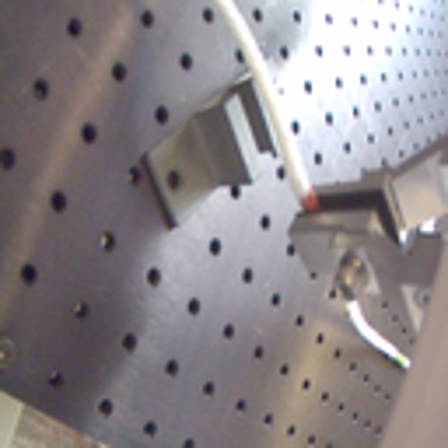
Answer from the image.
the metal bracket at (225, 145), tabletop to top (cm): 3
